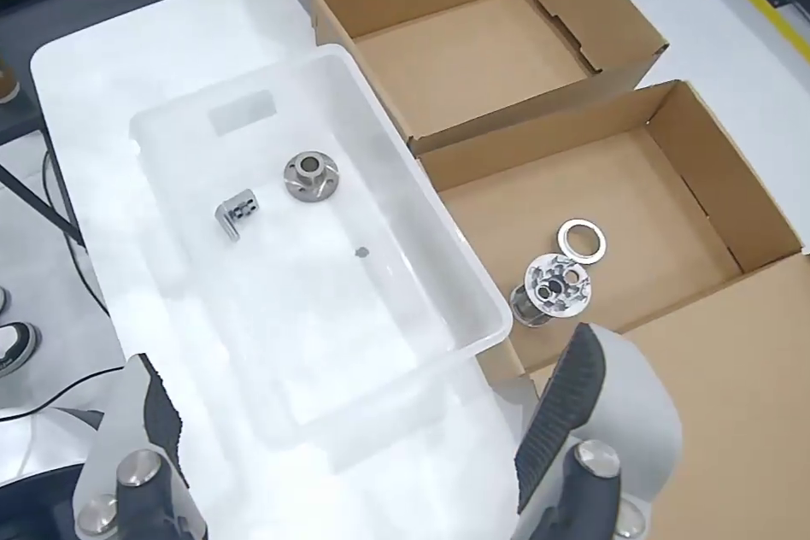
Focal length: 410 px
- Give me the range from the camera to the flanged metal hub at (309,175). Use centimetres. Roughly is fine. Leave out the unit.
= 40
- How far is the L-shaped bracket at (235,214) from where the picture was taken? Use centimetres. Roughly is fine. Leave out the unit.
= 40
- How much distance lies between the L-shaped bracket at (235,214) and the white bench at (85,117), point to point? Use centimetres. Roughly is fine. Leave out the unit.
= 23
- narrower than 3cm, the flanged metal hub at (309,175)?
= No.
